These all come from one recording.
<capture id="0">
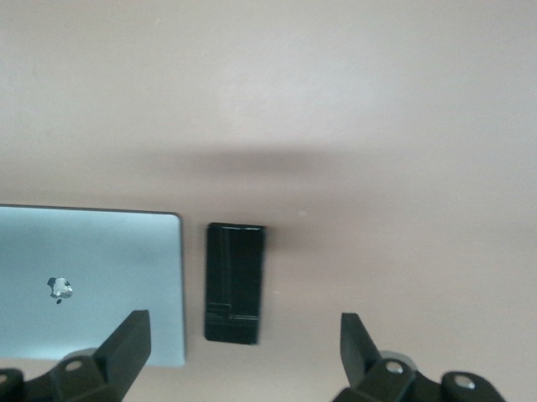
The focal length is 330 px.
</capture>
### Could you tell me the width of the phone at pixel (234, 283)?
7.0 centimeters

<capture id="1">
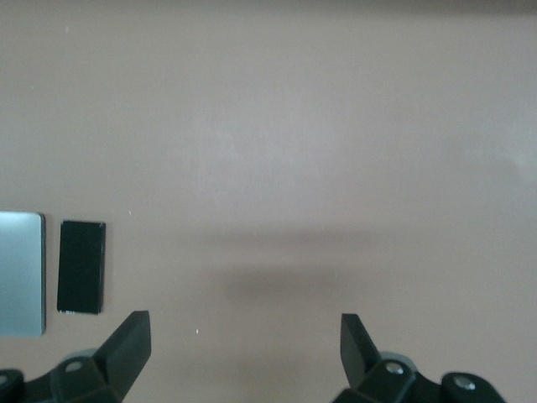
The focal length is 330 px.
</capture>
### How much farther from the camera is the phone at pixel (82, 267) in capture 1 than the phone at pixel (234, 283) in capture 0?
14.0 centimeters

